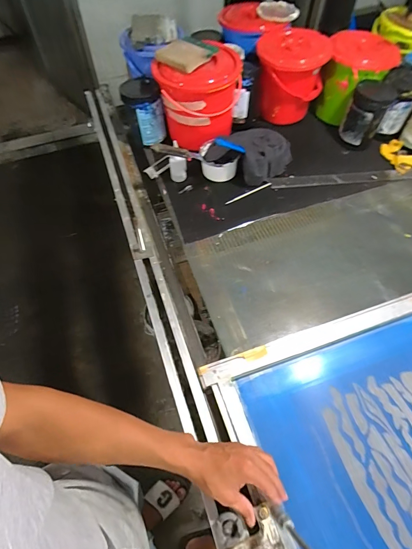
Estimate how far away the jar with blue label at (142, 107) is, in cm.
94.0
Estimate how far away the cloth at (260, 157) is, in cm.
90.7
